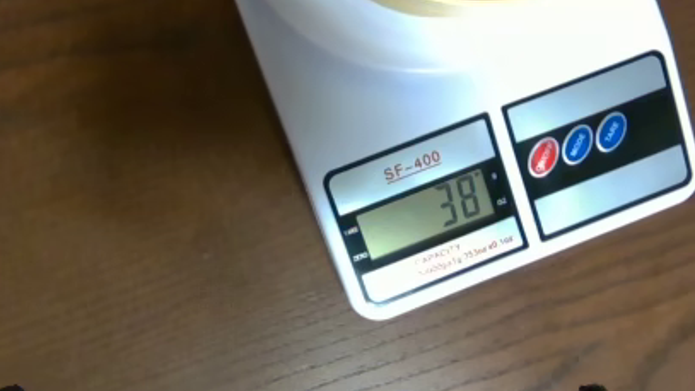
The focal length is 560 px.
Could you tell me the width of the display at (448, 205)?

About 0.019 m

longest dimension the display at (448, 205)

About 0.051 m

